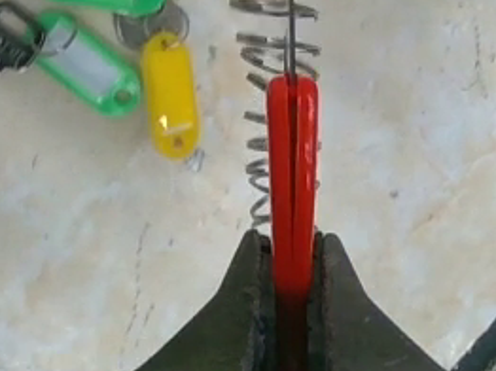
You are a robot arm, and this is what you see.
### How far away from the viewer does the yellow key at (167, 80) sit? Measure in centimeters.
28.0

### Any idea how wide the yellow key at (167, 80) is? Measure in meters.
0.019

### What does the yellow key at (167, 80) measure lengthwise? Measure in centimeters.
5.0

